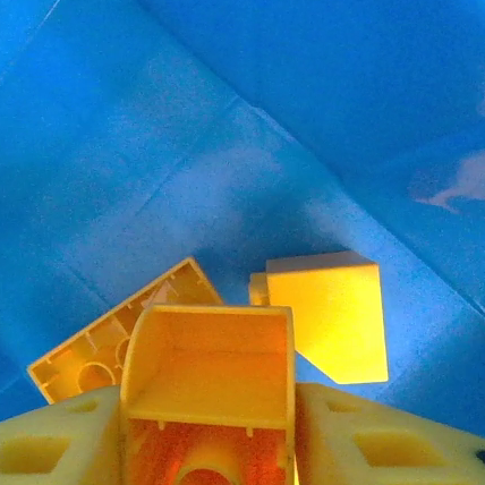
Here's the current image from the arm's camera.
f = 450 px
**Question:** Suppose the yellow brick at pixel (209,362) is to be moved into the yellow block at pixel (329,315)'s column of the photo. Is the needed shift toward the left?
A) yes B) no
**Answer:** B) no

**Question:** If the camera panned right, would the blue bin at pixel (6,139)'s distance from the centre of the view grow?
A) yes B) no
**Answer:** A) yes

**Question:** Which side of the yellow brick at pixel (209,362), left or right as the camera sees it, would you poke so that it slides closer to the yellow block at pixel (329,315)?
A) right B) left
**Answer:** B) left

